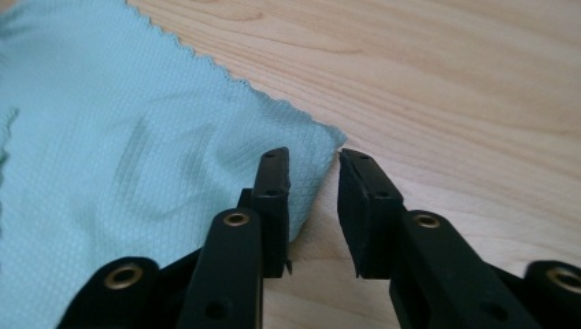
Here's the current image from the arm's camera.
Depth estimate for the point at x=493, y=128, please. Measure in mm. about 142 millimeters
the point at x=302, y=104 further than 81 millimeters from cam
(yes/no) yes
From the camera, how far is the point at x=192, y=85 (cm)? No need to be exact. about 16 centimeters
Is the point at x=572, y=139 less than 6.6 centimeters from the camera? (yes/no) no
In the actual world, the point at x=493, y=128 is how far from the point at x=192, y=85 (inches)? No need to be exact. about 6 inches
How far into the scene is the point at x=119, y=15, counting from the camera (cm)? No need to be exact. about 19 centimeters
